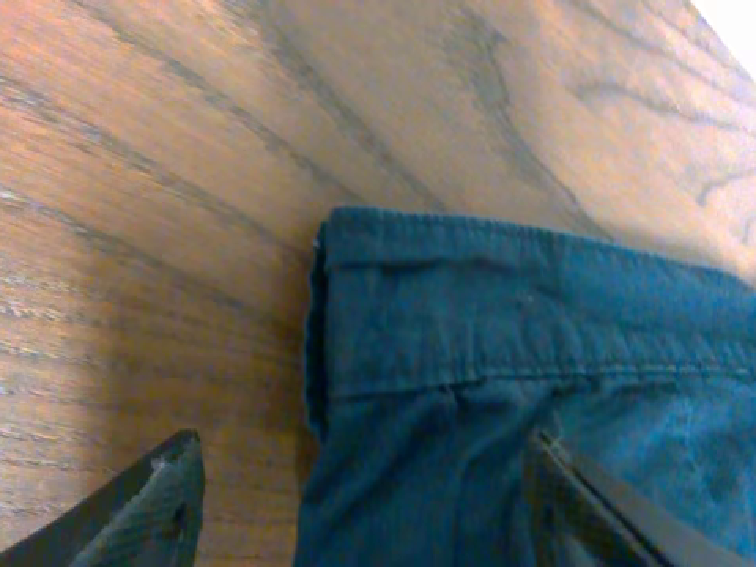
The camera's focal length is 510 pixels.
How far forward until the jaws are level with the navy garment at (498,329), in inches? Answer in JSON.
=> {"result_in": 1.7}
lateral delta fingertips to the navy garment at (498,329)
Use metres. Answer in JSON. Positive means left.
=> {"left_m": -0.035}
